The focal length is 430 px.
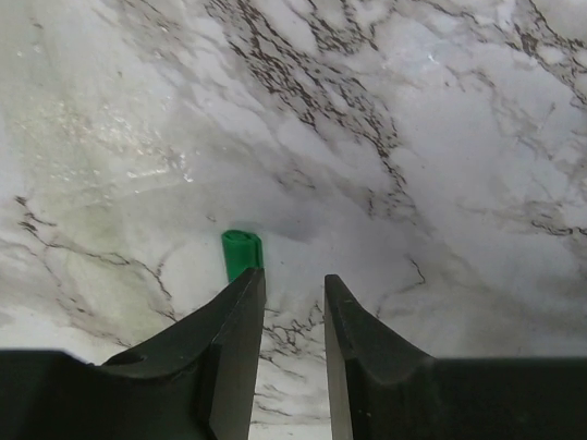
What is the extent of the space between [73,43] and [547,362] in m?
0.15

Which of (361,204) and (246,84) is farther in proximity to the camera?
(361,204)

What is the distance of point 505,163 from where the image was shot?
162 mm

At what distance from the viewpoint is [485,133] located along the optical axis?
0.16 m

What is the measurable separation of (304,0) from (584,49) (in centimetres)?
10.0

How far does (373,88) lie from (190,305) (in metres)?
0.11

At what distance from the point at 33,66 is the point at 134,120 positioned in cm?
3.3

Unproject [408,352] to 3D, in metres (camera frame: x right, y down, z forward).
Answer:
(0.022, 0.025, 0.079)

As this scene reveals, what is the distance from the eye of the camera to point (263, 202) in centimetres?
16.1

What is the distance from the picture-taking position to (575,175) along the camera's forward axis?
0.547 ft

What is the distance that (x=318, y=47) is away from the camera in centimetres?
14.0

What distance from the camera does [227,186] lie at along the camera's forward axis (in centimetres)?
15.7

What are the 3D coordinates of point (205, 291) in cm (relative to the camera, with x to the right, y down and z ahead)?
(-3.6, 2.9, 17.5)

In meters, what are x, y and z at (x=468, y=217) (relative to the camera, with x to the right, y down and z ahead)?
(0.071, -0.001, 0.171)

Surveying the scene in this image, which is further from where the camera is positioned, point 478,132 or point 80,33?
point 478,132

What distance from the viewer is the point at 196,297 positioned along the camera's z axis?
17.6 centimetres

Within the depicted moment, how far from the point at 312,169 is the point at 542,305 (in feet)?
0.43

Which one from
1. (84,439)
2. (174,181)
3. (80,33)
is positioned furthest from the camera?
(174,181)

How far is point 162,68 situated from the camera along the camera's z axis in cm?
13.9

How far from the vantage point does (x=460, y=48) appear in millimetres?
143

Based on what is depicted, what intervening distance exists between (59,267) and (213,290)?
59 mm

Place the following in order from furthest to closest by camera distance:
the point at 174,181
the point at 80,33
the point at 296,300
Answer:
the point at 296,300
the point at 174,181
the point at 80,33

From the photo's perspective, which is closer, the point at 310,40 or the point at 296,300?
the point at 310,40
